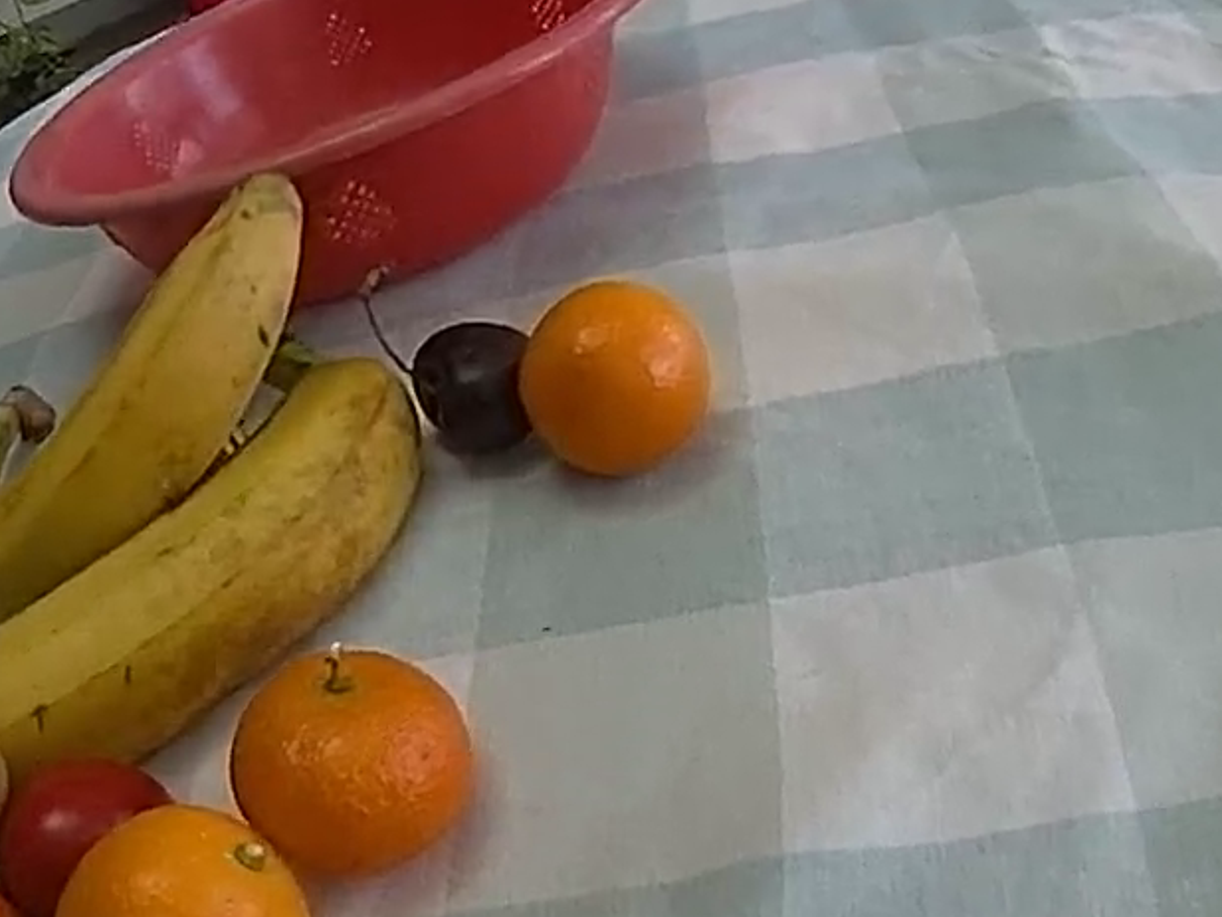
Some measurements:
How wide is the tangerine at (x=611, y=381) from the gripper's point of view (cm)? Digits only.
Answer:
3.7
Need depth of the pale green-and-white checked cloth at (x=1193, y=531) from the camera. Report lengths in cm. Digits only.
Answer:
18.2
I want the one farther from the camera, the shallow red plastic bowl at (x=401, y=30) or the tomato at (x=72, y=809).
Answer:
shallow red plastic bowl
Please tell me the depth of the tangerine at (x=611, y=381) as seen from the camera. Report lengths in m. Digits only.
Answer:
0.221
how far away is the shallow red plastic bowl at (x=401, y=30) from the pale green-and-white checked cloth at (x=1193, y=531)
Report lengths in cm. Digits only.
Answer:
31.3
